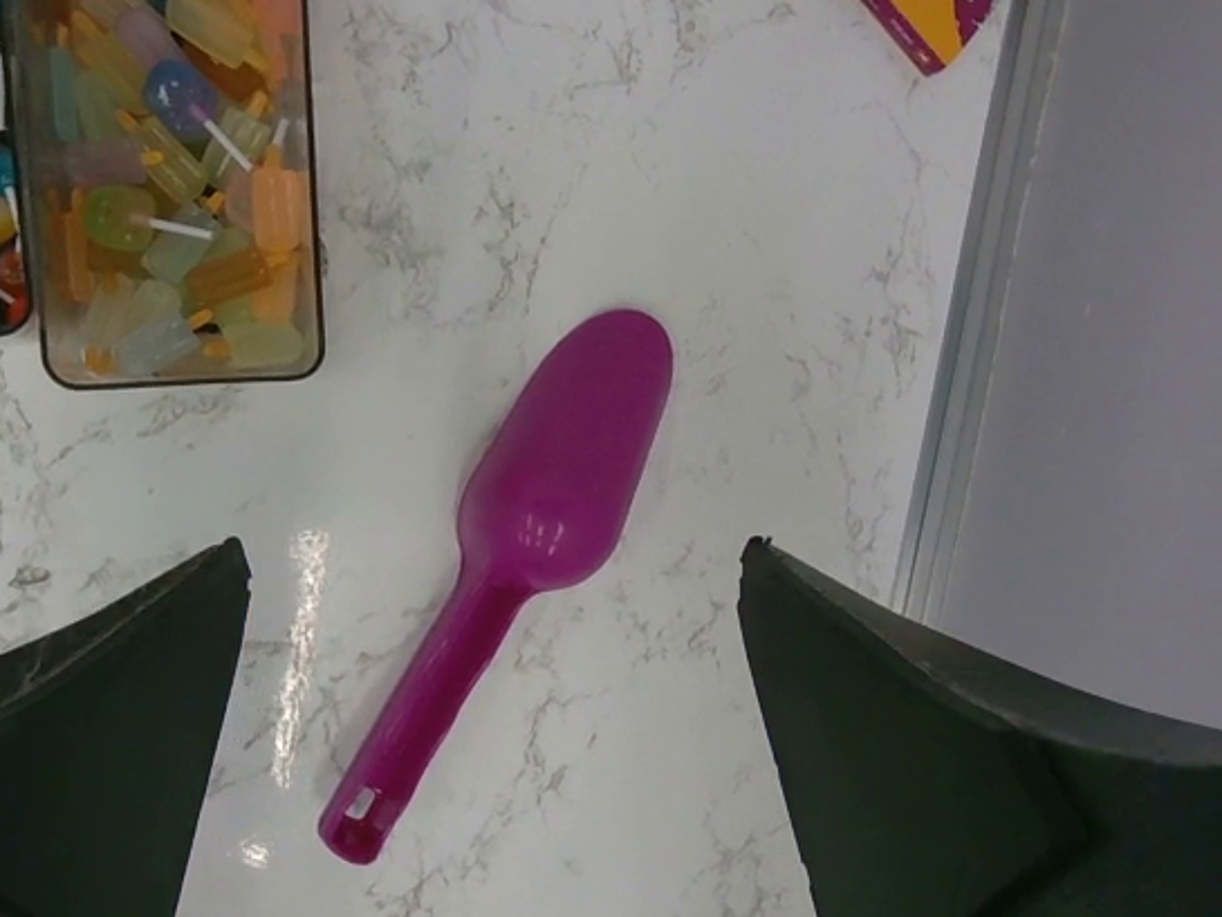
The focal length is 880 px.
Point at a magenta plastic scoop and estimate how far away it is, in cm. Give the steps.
Location: (545, 498)
Edge pixels: (345, 857), (652, 320)
Size in pixels = √((652 - 345)² + (857 - 320)²) = 619 px
Physical size ≈ 23.2 cm
Depth = focal length × physical size / size in pixels = 880 × 23.2 / 619 = 33.0 cm
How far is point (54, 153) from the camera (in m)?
0.281
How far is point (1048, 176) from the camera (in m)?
0.450
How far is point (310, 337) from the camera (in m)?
0.316
